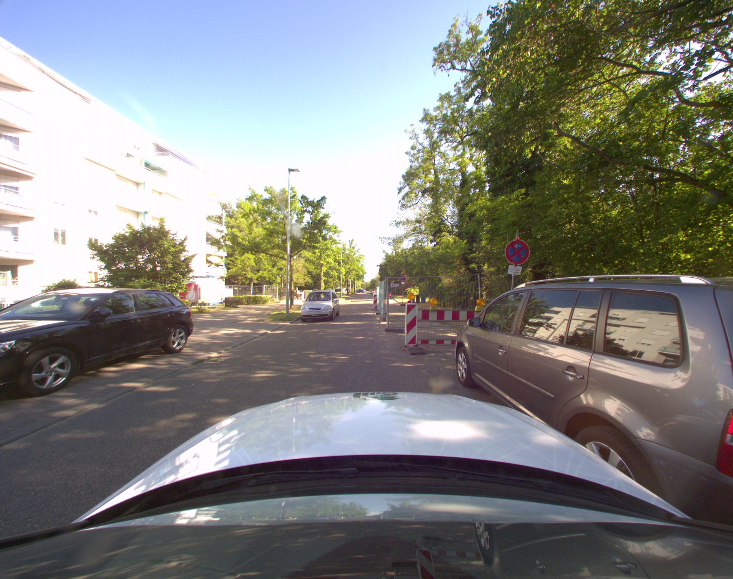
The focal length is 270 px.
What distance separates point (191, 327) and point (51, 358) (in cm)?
316

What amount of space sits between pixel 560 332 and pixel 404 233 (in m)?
22.8

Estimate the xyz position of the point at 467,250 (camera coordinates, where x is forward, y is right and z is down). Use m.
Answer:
(15.29, 5.36, -2.05)

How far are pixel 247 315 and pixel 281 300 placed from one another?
17.7m

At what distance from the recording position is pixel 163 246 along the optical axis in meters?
14.8

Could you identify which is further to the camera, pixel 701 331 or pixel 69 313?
pixel 69 313

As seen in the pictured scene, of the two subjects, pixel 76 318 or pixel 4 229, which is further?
pixel 4 229

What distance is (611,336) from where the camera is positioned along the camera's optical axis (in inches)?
73.2

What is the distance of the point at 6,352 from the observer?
3.72 m

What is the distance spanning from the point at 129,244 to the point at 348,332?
12923 millimetres

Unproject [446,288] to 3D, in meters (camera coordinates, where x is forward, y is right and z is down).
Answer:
(14.88, 4.08, 0.05)

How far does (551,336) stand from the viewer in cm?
241

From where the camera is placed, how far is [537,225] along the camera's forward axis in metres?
6.91

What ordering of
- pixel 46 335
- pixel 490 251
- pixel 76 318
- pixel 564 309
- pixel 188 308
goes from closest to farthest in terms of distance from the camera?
1. pixel 564 309
2. pixel 46 335
3. pixel 76 318
4. pixel 188 308
5. pixel 490 251

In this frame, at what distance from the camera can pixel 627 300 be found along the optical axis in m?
1.79

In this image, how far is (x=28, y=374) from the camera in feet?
13.0

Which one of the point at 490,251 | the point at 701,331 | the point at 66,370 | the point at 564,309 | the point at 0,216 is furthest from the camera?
the point at 0,216

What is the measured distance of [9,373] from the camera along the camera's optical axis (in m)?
3.80

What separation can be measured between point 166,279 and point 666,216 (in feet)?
70.5

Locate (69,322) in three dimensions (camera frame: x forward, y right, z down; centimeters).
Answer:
(453, -500, 57)

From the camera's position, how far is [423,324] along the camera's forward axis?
12.1 m

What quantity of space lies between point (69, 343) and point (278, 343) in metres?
4.33

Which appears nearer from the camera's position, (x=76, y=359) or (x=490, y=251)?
(x=76, y=359)
